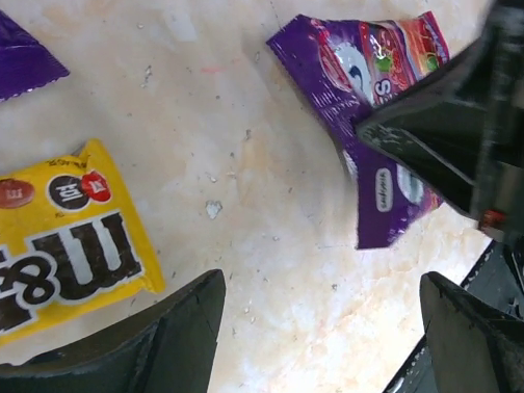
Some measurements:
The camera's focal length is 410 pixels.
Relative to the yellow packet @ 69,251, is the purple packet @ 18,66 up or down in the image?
Up.
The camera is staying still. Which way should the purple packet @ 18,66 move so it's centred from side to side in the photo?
Right.
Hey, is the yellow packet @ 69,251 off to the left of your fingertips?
Yes.
